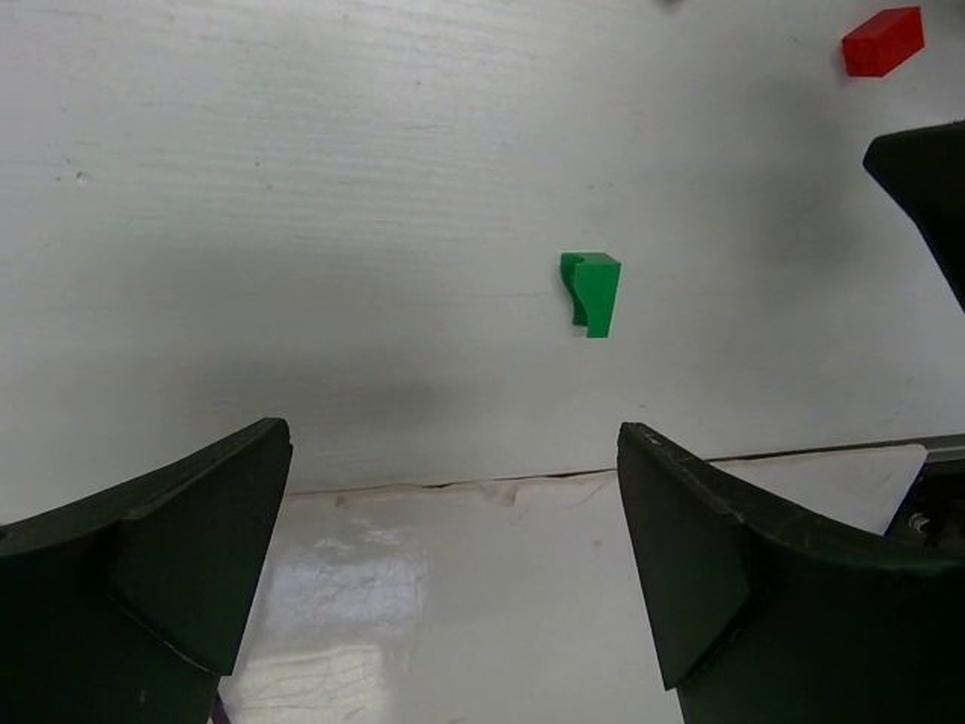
1. 2.7 inches forward along the gripper axis — would that still leave it short of the red lego?
yes
2. What lateral offset do the fingertips have to make up to be aligned with the red lego in inches? Just the number. Count right as positive.
+6.3
